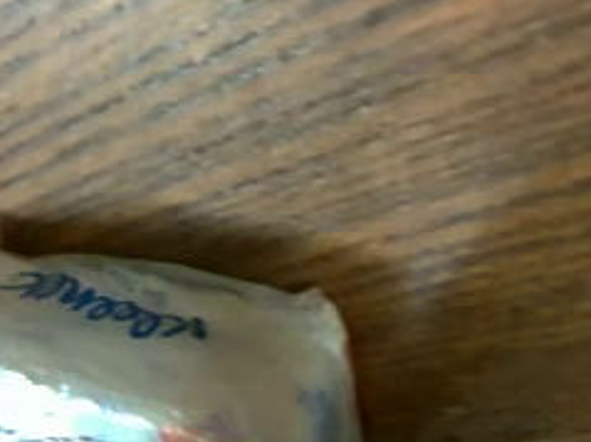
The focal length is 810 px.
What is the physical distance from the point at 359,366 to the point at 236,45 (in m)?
0.040

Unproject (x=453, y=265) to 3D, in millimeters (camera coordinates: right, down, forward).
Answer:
(16, 4, 83)

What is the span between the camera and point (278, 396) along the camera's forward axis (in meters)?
0.082

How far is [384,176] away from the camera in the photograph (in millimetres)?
80

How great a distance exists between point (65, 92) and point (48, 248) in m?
0.024

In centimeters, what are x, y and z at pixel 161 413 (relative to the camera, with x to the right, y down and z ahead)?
(-1.3, 1.9, 8.0)

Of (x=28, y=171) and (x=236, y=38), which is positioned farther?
(x=28, y=171)

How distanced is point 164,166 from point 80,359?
0.90 inches

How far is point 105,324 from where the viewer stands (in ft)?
0.288

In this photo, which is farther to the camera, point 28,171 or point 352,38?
point 28,171

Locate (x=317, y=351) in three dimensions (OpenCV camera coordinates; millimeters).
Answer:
(2, 14, 86)

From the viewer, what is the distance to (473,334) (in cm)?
8.6

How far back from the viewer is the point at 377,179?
81 millimetres

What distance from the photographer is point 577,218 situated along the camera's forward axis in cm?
7.5

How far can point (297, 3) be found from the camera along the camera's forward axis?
0.074 m

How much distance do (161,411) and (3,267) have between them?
31 millimetres

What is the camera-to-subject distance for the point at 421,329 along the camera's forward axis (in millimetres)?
89

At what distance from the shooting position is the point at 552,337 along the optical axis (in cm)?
8.3
